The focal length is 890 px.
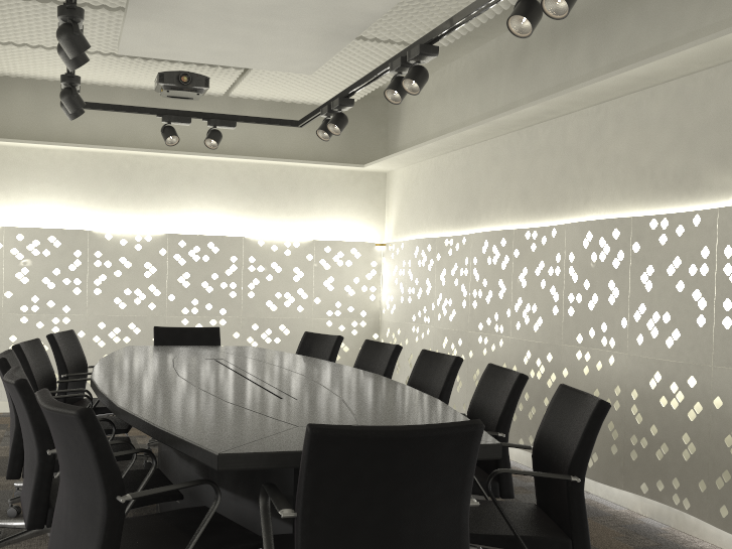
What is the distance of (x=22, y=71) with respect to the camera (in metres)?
6.43

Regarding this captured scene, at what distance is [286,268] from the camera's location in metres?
7.36

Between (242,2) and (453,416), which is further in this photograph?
(242,2)

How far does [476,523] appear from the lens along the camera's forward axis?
2.51 m

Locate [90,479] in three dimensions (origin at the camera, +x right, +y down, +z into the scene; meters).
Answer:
(-0.66, 0.49, 2.12)

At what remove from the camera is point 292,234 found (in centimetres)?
752

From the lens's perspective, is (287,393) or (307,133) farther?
(307,133)

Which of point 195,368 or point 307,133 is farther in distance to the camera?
point 307,133

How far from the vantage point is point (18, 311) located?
6723 mm

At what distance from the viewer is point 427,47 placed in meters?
3.76

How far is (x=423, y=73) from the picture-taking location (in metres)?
3.85

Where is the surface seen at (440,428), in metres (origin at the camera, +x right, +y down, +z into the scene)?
(0.16, 0.34, 1.96)

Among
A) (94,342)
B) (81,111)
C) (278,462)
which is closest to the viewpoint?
(278,462)

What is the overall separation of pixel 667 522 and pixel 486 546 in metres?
1.89

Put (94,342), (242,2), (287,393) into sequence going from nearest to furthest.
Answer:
(287,393)
(242,2)
(94,342)

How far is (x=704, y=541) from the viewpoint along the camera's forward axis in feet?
12.3

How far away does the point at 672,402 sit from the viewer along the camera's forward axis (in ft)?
13.1

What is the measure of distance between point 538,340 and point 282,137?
3363mm

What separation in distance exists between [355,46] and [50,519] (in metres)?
3.65

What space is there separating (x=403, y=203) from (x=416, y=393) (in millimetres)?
4194

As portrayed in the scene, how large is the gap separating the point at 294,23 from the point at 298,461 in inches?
90.4

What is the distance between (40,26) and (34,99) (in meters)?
1.75

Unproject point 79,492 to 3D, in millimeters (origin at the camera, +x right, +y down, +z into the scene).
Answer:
(-701, 532, 2175)
